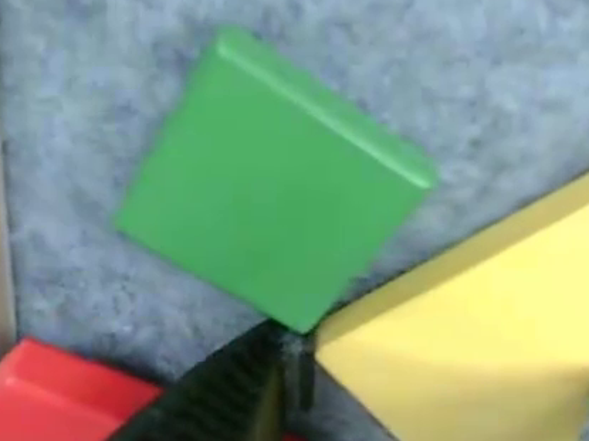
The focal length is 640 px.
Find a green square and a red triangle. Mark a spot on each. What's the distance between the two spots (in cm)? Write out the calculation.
Green square: pixel (273, 182), depth: about 8.8 cm
Red triangle: pixel (31, 431), depth: about 10.3 cm
Difference in the image plane: about 5.7 cm
Depth difference = 10.3 - 8.8 = 1.5 cm
Distance = sqrt(difference in the image plane^2 + depth difference^2) = sqrt(5.7^2 + 1.5^2) = 5.9 cm
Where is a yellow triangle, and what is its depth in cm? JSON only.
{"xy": [527, 304], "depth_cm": 9.8}
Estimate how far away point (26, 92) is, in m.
0.10
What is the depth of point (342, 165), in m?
0.09
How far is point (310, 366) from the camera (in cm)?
10.9
